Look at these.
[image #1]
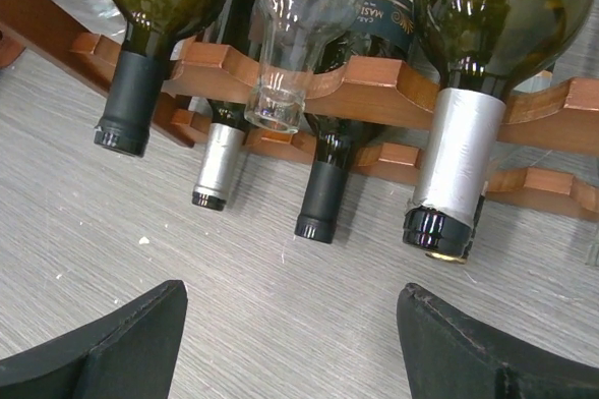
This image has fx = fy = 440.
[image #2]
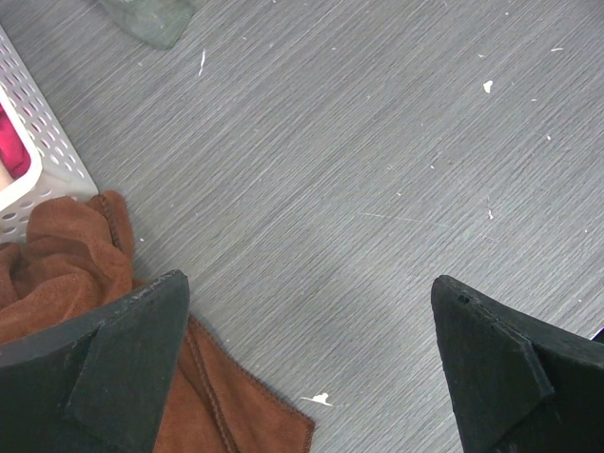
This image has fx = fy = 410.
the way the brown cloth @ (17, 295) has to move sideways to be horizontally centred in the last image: right.
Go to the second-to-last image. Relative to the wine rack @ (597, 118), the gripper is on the left.
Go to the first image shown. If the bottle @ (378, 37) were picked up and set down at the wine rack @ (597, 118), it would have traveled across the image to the right.
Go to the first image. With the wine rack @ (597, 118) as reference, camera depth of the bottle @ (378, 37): farther.
